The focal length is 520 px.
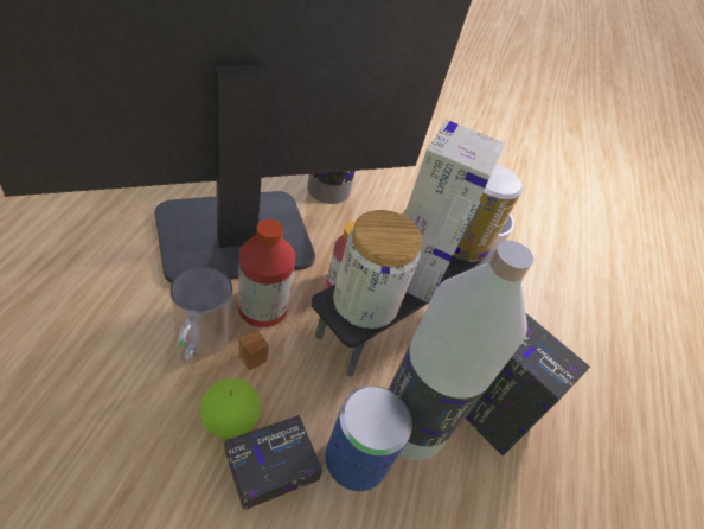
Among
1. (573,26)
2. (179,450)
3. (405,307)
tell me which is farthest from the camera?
(573,26)

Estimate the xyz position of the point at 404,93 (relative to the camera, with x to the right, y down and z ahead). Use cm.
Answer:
(7.0, -22.7, 69.3)

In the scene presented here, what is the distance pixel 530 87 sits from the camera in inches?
51.54

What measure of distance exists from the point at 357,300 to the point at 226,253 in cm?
26.9

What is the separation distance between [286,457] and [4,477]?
283 mm

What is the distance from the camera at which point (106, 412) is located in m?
0.582

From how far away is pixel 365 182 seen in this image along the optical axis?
0.940 meters

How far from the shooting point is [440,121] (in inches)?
44.25

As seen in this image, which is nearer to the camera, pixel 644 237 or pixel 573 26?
pixel 644 237

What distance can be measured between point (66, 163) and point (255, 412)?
36.5cm

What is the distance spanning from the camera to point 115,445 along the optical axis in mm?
560

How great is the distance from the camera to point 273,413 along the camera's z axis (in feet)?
2.025

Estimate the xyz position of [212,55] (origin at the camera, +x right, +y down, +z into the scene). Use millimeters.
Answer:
(-153, -229, 569)

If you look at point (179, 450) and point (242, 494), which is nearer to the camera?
point (242, 494)

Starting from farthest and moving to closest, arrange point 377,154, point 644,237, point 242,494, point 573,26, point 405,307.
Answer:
point 573,26, point 644,237, point 377,154, point 405,307, point 242,494

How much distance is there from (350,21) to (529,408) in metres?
0.473

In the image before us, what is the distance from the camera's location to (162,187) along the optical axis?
2.743 ft

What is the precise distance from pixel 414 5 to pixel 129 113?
34.8cm

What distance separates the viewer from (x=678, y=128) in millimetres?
1302

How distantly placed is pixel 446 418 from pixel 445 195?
228 mm

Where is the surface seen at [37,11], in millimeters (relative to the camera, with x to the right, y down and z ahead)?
(-294, -236, 483)

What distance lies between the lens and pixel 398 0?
593 millimetres
